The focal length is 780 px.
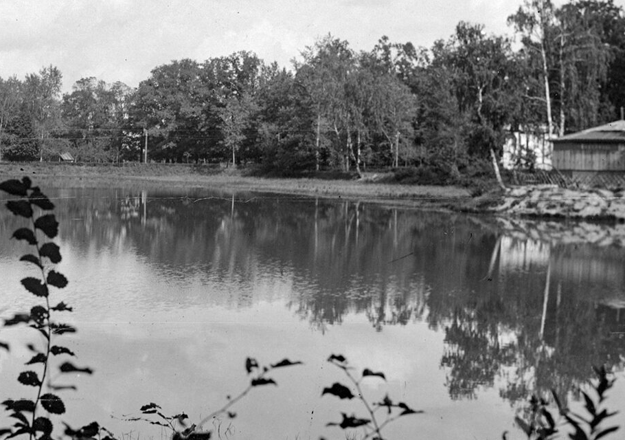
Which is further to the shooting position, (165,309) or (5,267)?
(5,267)

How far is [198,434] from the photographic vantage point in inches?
131

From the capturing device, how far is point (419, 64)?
78277 millimetres

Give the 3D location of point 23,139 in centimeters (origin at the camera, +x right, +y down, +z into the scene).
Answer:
(-2691, -743, 7105)

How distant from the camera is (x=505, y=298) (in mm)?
12344

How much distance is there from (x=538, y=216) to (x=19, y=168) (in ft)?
155

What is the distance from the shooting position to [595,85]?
130 ft

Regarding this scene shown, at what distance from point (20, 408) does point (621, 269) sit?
583 inches

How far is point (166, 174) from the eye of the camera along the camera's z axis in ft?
224

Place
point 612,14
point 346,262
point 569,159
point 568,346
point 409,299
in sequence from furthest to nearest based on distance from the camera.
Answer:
point 612,14, point 569,159, point 346,262, point 409,299, point 568,346

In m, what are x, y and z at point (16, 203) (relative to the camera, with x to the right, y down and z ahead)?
(-1.08, -0.06, 2.80)

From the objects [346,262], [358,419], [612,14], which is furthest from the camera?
[612,14]

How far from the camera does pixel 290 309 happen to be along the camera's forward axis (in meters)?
10.9

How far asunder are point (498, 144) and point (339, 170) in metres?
23.8

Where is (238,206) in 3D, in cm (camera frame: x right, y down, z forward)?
(-310, -56, 3255)

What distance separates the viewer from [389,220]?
1049 inches

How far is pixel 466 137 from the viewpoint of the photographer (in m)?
36.1

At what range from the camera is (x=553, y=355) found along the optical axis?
28.7ft

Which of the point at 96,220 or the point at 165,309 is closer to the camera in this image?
the point at 165,309

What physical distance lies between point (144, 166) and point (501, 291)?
60884 millimetres

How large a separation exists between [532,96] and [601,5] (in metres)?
17.3

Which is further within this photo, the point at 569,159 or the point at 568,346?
the point at 569,159

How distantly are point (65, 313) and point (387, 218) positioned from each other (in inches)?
718
